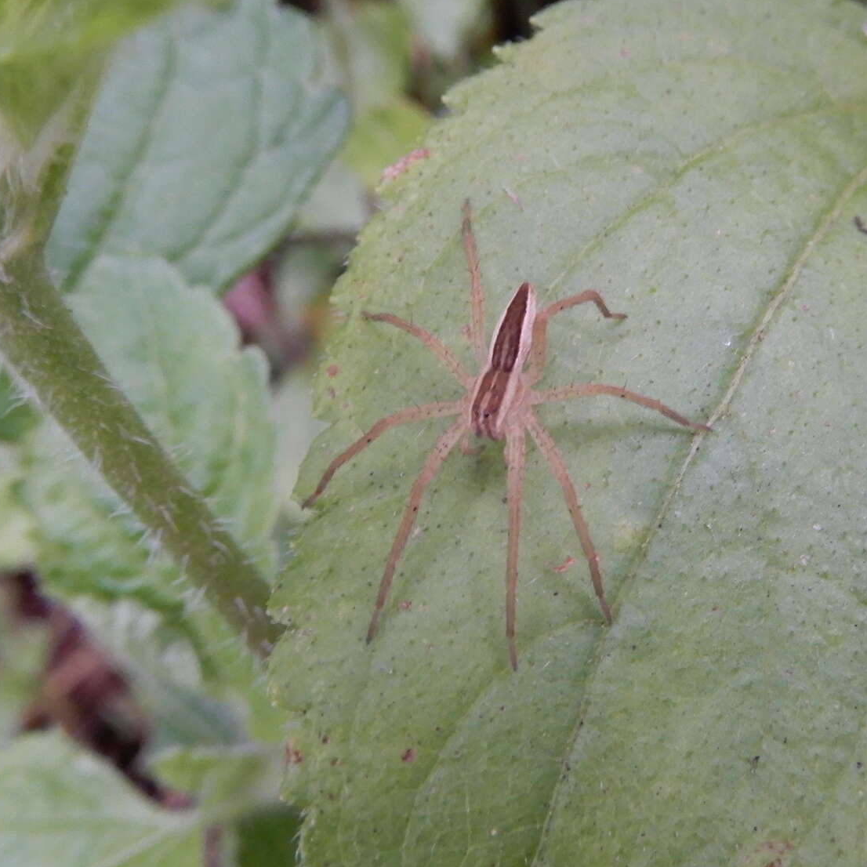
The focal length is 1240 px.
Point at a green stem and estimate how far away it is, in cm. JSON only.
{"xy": [113, 434], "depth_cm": 7.4}
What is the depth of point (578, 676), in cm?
6.6
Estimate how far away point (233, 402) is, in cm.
9.1
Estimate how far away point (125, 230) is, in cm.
10.1
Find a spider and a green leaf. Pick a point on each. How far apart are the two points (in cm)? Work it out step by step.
Spider: pixel (495, 418), depth: about 8.5 cm
Green leaf: pixel (204, 445), depth: about 9.0 cm
Gap in the image plane: about 2.2 cm
Depth gap = 9.0 - 8.5 = 0.5 cm
Distance = sqrt(gap in the image plane^2 + depth gap^2) = sqrt(2.2^2 + 0.5^2) = 2.3 cm
